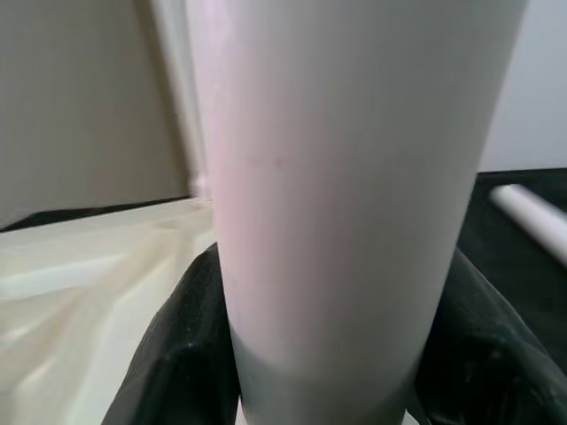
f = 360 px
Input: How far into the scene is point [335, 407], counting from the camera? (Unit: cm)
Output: approx. 5.8 cm
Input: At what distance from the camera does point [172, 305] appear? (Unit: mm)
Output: approx. 63 mm
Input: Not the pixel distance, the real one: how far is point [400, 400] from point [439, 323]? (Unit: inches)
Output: approx. 0.7 in
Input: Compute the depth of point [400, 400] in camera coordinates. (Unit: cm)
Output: approx. 6.3 cm
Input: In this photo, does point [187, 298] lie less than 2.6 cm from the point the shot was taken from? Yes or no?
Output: no
